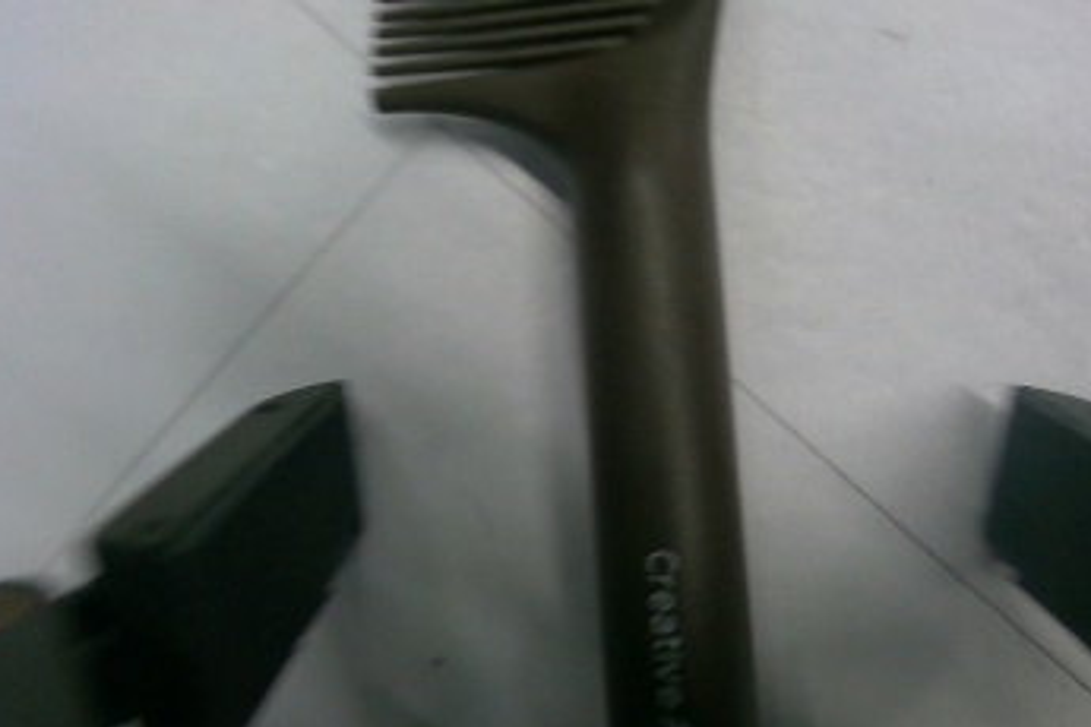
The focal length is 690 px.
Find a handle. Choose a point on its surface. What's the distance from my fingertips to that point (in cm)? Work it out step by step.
Where the fingertips would meet: at (660, 418), depth: about 11.2 cm
Handle: at (665, 459), depth: about 8.2 cm
Ahead = object depth - fingertip depth = 8.2 - 11.2 = -3.0 cm
Right of the fingertips: about -0.2 cm
Down from the fingertips: about 0.3 cm
Straight-line distance = sqrt(ahead^2 + right^2 + down^2) = sqrt((-3.0)^2 + (-0.2)^2 + 0.3^2) = 3.0 cm
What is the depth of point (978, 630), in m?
0.097
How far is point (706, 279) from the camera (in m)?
0.088
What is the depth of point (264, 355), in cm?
9.9
